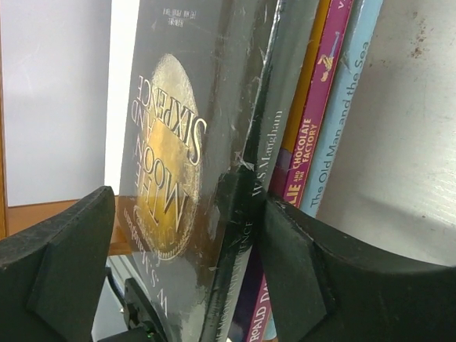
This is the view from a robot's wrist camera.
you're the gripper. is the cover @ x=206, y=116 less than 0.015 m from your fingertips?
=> no
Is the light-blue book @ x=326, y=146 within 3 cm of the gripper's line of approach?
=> no
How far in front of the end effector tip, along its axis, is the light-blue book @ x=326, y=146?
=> 11 mm
